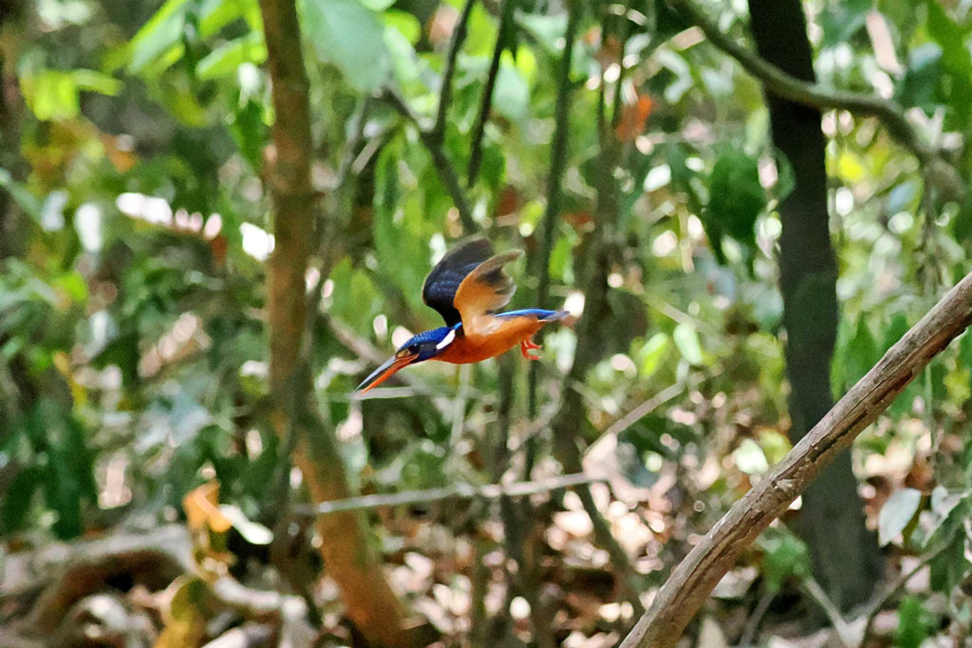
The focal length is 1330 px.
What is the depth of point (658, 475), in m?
2.122
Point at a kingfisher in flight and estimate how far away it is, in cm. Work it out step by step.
Position in the image: (469, 313)
Edge pixels: (358, 392), (521, 255)
Apparent size = √((521 - 358)² + (392 - 255)²) = 213 px
Real size ≈ 14.0 cm
Distance from the camera = focal length × real size / apparent size = 1330 × 14.0 / 213 = 87.4 cm
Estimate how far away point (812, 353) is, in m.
1.538
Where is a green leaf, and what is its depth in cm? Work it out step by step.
Position in the image: (735, 198)
Edge pixels: (720, 251), (737, 149)
Apparent size = √((737 - 720)² + (251 - 149)²) = 103 px
Real size ≈ 11.0 cm
Distance from the camera = focal length × real size / apparent size = 1330 × 11.0 / 103 = 142.0 cm
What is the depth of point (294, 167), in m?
1.715
